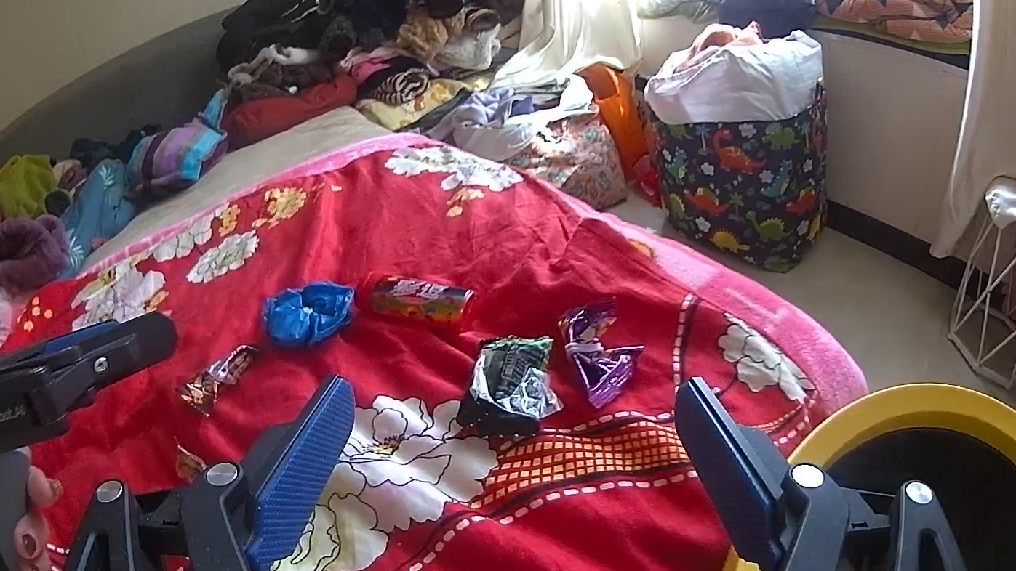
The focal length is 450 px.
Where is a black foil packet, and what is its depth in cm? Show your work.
Location: (511, 385)
Edge pixels: (467, 387), (550, 386)
Apparent size = √((550 − 467)² + (387 − 386)²) = 83 px
Physical size ≈ 4.8 cm
Distance from the camera = focal length × physical size / apparent size = 450 × 4.8 / 83 = 26.0 cm
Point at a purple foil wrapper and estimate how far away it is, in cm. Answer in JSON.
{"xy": [598, 354], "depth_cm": 28.2}
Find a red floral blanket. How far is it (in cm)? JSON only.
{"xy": [518, 521], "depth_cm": 19.8}
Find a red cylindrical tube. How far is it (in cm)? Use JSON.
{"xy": [422, 298], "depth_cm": 33.7}
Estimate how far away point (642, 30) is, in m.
1.595
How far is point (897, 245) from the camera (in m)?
1.099
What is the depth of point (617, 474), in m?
0.216
